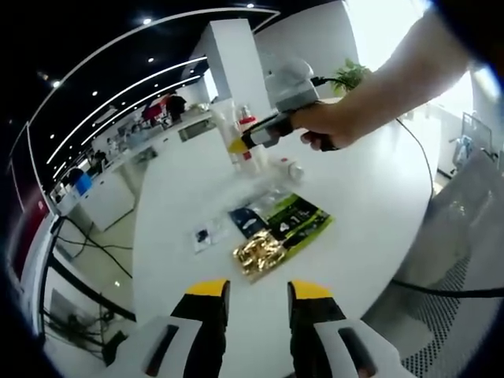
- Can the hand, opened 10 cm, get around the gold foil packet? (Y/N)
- Y.
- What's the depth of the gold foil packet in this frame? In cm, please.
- Approx. 22 cm.
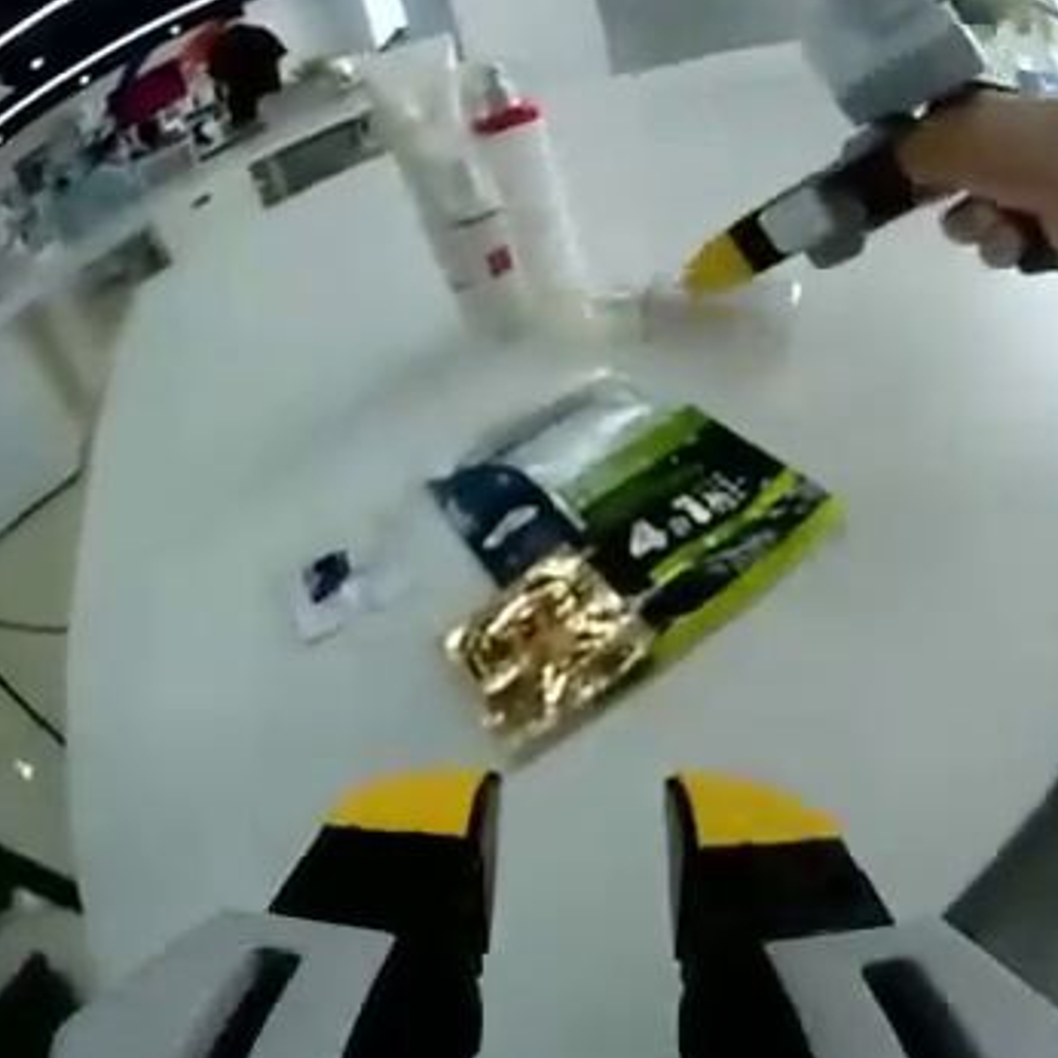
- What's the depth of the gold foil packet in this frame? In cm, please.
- Approx. 21 cm.
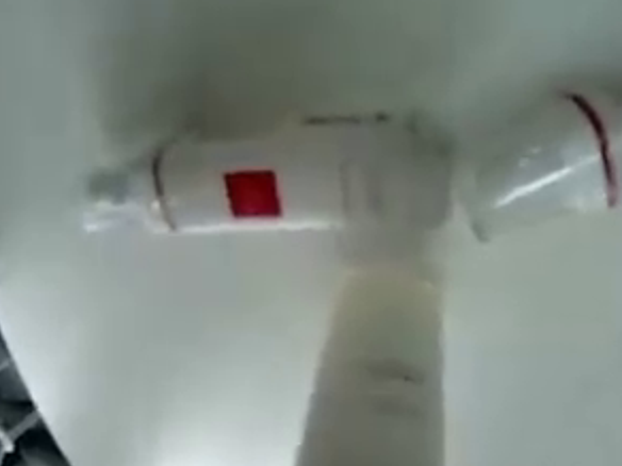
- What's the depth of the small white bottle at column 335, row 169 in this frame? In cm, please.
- Approx. 11 cm.
